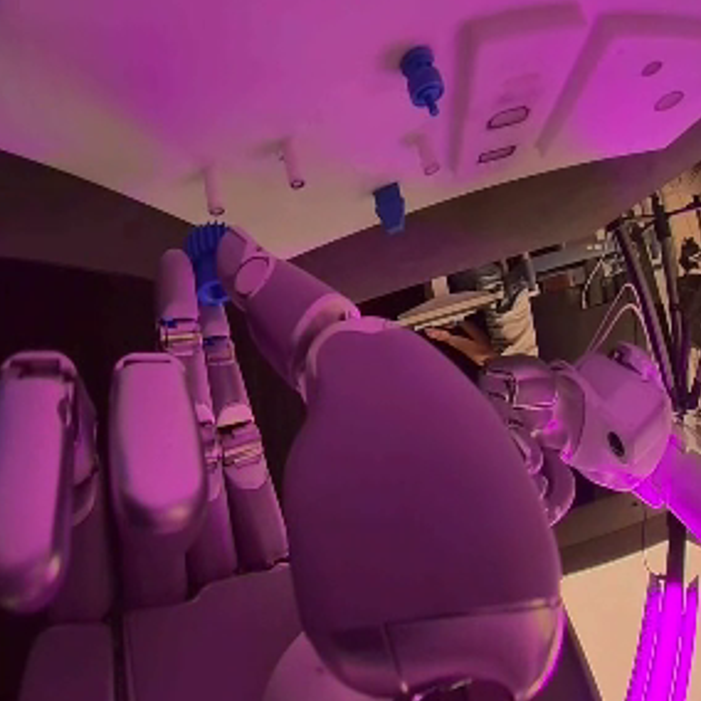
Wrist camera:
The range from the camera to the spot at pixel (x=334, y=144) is 16 centimeters.
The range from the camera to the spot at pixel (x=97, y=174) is 11 centimeters.
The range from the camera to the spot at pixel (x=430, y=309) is 161 centimeters.
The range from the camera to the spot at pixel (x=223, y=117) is 12 centimeters.
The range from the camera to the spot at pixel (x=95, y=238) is 16 centimeters.
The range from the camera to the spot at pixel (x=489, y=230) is 39 centimeters.
